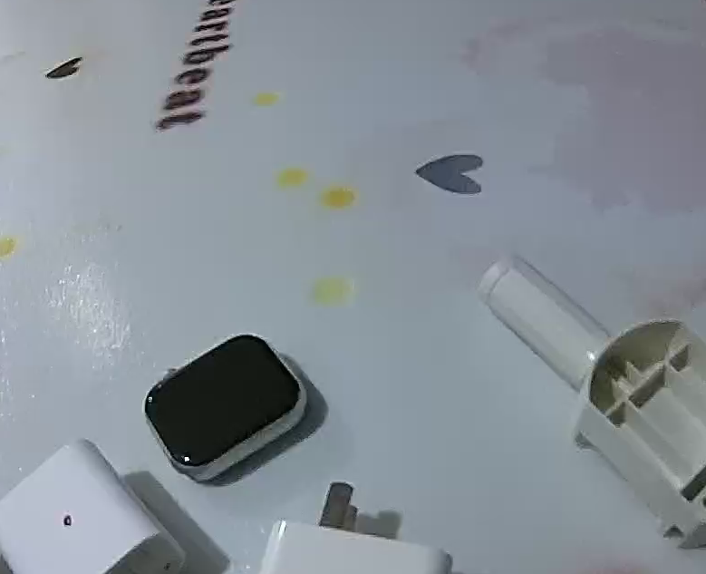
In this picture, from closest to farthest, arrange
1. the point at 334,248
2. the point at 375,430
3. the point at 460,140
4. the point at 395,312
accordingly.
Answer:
the point at 375,430
the point at 395,312
the point at 334,248
the point at 460,140

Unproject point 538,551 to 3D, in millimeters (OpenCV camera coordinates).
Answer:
(51, 70, 168)

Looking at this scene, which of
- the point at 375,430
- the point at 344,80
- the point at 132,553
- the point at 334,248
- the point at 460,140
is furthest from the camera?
the point at 344,80

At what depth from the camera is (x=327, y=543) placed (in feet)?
0.429

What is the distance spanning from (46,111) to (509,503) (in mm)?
347

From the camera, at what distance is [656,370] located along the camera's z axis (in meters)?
0.182

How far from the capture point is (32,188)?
12.50 inches

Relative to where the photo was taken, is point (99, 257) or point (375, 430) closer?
point (375, 430)

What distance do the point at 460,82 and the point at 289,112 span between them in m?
0.088

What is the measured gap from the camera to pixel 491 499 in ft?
0.592

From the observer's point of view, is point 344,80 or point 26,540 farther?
point 344,80

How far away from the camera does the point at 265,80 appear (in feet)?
1.172

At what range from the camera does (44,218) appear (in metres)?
0.296

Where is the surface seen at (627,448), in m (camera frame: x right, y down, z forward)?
(0.073, 0.040, 0.166)

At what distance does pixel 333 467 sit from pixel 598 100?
237 millimetres

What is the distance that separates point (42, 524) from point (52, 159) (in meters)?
0.233

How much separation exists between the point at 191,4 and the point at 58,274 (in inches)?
10.94

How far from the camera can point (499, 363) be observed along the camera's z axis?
0.213m

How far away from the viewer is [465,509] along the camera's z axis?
179mm

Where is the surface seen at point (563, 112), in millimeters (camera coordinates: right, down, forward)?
(100, -88, 313)

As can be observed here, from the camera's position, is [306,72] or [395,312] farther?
[306,72]

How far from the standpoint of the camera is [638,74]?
34.0 centimetres

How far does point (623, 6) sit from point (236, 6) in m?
0.259
